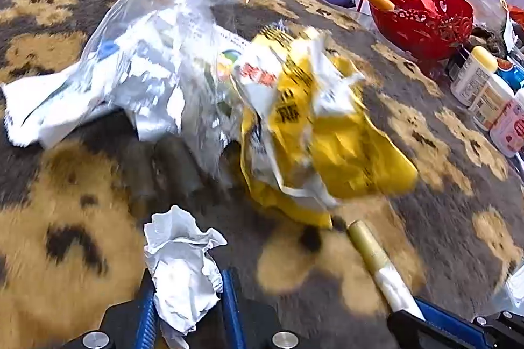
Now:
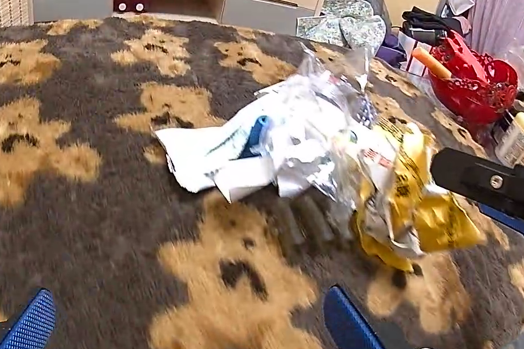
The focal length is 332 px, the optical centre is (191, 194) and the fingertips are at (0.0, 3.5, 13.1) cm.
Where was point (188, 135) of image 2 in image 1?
[37, 81]
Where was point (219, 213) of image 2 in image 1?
[57, 168]
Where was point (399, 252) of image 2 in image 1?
[300, 202]
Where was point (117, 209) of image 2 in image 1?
out of view
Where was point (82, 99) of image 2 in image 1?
out of view
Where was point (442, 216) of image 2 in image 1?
[351, 146]
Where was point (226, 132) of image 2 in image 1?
[73, 69]
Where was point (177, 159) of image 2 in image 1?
[15, 111]
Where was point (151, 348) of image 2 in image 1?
out of view
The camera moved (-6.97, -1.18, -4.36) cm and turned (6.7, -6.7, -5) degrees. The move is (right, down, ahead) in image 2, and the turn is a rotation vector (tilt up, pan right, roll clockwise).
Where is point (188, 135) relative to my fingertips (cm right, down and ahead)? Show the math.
Same point in image 1: (37, 81)
Lens distortion: too large to triangulate
Depth by eye ≈ 24.9 cm
Right of the camera = (x - centre x) · depth / focal length = (188 - 191) · 24.9 / 332 = -0.2 cm
Down from the camera = (y - centre y) · depth / focal length = (135 - 194) · 24.9 / 332 = -4.4 cm
From the fingertips = (right, down, depth) - fingertips = (-0.2, -4.4, 24.9) - (0.0, 3.5, 13.1) = (-0.2, -7.9, 11.8) cm
Between the fingers? no
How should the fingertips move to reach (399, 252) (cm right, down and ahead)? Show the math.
Same point in image 1: (300, 202)
Lens distortion: too large to triangulate
Depth by eye ≈ 18.4 cm
Right of the camera ≈ 13.6 cm
Down from the camera ≈ 3.8 cm
From the fingertips = (right, down, depth) - fingertips = (13.6, 3.8, 18.4) - (0.0, 3.5, 13.1) = (13.6, 0.3, 5.3) cm
Between the fingers? no
